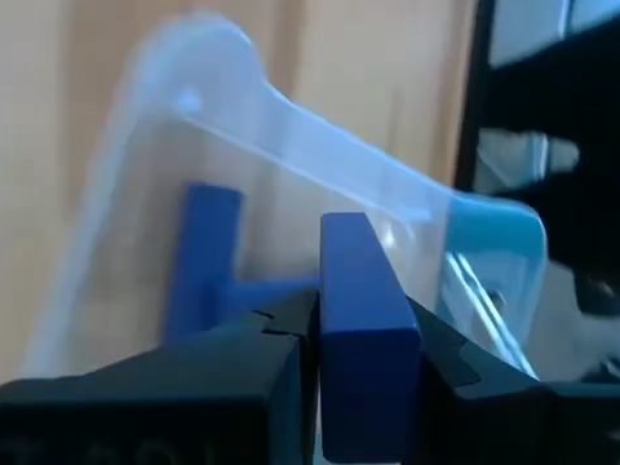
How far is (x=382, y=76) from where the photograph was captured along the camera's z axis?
0.815ft

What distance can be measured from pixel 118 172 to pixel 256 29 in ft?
0.316

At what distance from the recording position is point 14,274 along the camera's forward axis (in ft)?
0.531

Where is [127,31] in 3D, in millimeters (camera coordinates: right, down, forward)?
(-77, -85, 175)

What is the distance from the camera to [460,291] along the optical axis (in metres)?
0.277

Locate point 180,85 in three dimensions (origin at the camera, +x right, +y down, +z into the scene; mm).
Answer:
(-58, -66, 188)

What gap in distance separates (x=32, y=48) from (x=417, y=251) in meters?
0.228

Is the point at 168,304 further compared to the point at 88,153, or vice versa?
the point at 168,304

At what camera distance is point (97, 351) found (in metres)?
0.180

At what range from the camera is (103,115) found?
173mm

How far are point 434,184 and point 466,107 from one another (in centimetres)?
6.0

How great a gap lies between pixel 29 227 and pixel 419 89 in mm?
224

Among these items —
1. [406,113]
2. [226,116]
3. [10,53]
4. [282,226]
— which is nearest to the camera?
[10,53]

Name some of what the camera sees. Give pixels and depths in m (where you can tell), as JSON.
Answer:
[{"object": "dark blue bar", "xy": [364, 340], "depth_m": 0.066}, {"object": "clear bin", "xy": [275, 123]}]

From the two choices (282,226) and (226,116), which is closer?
(226,116)

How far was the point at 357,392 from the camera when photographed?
2.68 inches

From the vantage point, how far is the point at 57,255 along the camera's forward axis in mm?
169

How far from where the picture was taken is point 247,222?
211 millimetres
